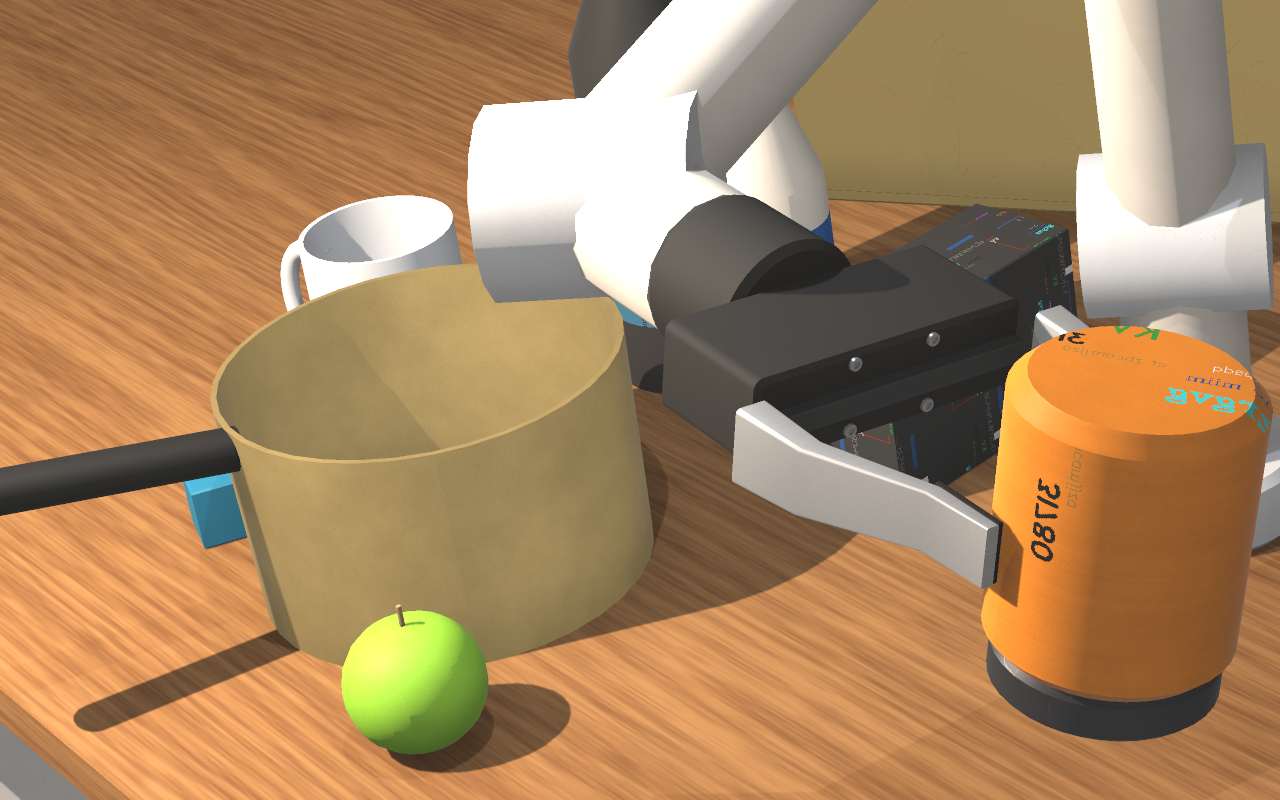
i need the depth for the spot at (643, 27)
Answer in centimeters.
Around 162 centimetres

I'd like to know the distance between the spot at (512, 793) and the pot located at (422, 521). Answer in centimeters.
Around 14 centimetres

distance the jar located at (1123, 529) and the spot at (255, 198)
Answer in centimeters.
Around 115 centimetres

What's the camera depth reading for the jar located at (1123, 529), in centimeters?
Around 96 centimetres

